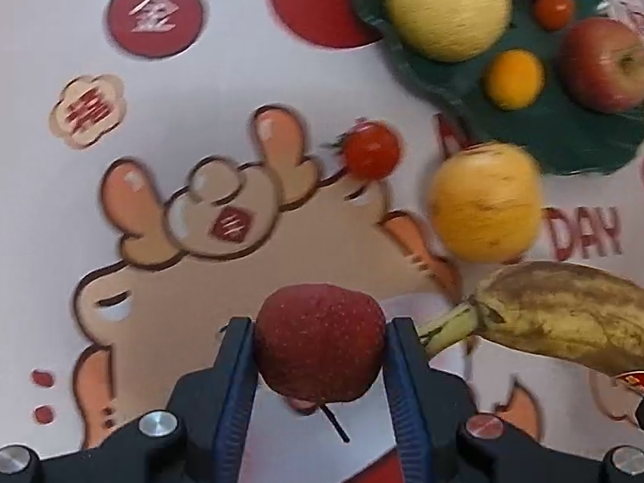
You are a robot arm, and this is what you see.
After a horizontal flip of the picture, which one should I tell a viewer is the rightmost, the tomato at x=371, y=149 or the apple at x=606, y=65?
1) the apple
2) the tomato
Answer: 2)
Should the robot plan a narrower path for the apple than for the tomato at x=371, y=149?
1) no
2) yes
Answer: 1)
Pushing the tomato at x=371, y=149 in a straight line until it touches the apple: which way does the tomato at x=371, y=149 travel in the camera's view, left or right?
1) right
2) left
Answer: 1)
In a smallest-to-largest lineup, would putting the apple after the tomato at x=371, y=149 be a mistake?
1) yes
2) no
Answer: 2)
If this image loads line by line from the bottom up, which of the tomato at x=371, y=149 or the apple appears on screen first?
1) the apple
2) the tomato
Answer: 2)
